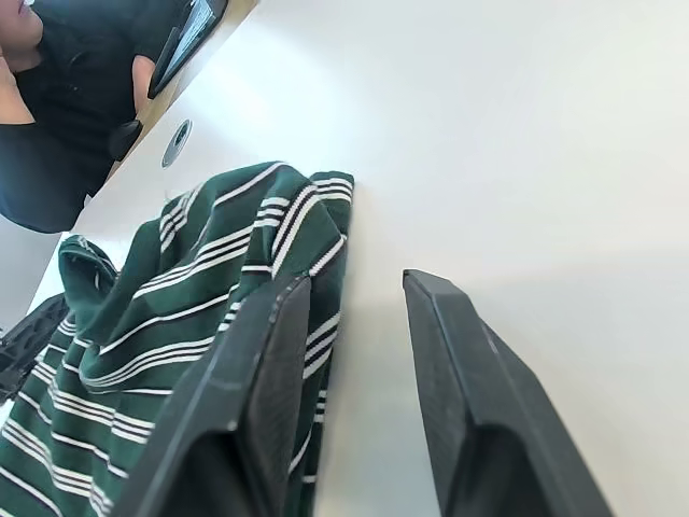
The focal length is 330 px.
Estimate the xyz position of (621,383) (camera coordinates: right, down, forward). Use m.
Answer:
(0.060, 0.025, 0.071)

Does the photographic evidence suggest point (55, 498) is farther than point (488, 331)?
Yes

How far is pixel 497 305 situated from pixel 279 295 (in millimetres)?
59

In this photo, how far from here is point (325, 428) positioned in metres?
0.112

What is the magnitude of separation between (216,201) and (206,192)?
2.3cm

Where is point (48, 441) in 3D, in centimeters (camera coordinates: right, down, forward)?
(-18.7, 10.6, 20.1)

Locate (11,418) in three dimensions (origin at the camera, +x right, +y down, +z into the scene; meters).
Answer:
(-0.234, 0.103, 0.222)

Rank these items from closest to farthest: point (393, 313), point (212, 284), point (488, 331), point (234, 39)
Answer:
point (488, 331), point (393, 313), point (212, 284), point (234, 39)

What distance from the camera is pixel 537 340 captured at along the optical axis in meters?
0.082

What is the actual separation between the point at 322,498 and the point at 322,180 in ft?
0.407

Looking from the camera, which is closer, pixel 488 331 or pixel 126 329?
pixel 488 331

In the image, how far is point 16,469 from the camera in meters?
0.201

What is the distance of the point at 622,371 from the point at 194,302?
16.4 centimetres

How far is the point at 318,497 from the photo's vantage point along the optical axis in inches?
4.14

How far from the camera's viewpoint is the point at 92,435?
181 millimetres

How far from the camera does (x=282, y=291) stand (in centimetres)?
7.9

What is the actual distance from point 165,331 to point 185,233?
57 mm

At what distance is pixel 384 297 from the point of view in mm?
114

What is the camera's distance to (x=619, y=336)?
74 millimetres

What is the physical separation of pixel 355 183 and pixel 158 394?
0.460 feet

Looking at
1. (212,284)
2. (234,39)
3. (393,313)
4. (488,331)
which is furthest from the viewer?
(234,39)

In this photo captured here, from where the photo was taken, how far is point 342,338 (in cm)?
12.0
